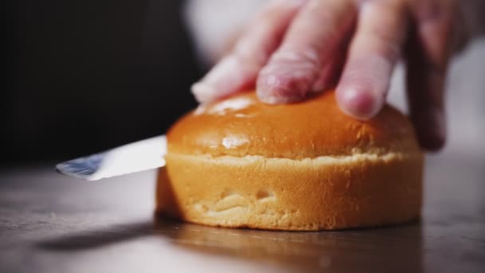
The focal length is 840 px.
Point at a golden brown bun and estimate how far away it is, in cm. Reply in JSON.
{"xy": [290, 166], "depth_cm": 31.7}
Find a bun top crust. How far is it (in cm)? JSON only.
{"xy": [289, 129], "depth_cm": 31.7}
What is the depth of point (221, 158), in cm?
32.3
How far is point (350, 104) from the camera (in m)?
0.33
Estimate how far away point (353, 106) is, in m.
0.33
